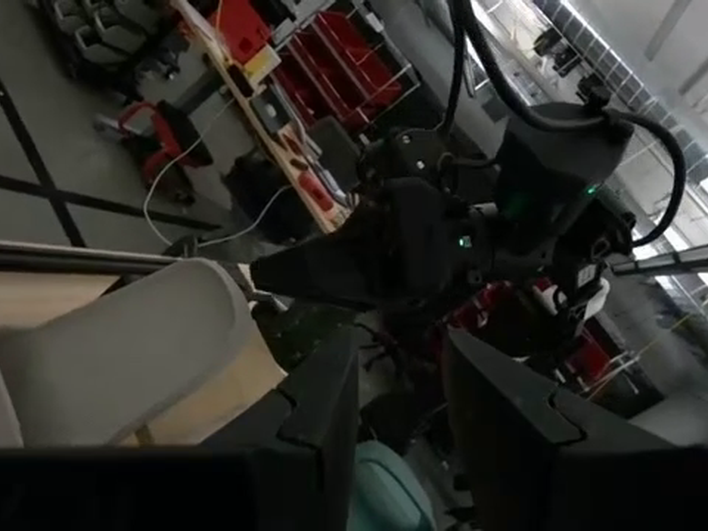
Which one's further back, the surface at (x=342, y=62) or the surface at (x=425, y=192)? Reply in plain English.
The surface at (x=342, y=62) lies farther out.
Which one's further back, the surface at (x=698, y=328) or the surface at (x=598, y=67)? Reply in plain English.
The surface at (x=698, y=328) lies farther out.
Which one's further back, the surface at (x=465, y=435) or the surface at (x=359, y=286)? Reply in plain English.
The surface at (x=359, y=286) lies farther out.
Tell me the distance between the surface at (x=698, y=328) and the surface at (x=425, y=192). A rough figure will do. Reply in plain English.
It comes to 5.0 meters.
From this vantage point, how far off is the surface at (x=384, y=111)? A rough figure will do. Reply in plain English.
It's roughly 5.1 meters from the lens.
